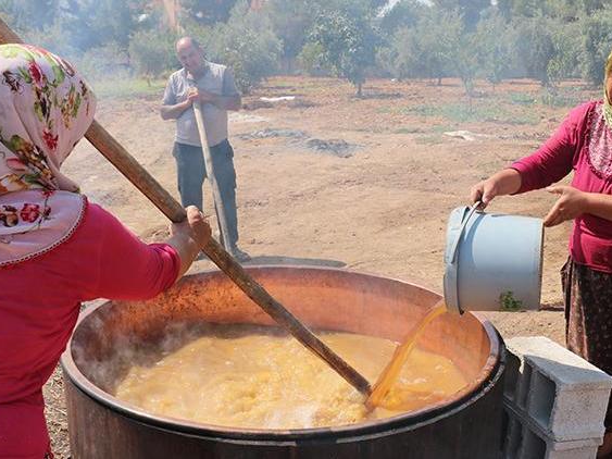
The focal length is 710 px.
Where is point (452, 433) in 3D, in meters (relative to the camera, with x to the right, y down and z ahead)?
(0.46, 0.63, 2.19)

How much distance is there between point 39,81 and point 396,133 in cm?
1360

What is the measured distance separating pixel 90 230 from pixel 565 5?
33.4m

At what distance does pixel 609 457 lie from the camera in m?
3.13

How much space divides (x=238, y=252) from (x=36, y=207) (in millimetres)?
5058

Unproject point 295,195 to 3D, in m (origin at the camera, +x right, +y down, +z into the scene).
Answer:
(-0.14, -0.45, 9.39)

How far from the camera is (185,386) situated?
298cm

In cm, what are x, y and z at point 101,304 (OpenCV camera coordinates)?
(-85, 31, 300)

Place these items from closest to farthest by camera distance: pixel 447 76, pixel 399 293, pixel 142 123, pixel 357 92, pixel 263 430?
pixel 263 430 → pixel 399 293 → pixel 142 123 → pixel 357 92 → pixel 447 76

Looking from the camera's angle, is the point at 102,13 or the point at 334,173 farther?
the point at 102,13

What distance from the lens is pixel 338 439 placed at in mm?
1982

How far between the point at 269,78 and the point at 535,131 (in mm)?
17836

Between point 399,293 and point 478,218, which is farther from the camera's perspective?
point 399,293

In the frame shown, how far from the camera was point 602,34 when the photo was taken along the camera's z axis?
79.8 ft

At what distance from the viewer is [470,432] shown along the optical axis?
7.48 feet

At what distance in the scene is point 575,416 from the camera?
2564 mm

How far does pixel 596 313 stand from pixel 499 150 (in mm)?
9290

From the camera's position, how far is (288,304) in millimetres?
3434

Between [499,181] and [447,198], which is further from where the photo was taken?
[447,198]

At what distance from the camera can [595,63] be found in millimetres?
24238

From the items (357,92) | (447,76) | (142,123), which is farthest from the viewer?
(447,76)

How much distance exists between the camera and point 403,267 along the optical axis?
6250mm

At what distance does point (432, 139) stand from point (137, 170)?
1168 cm
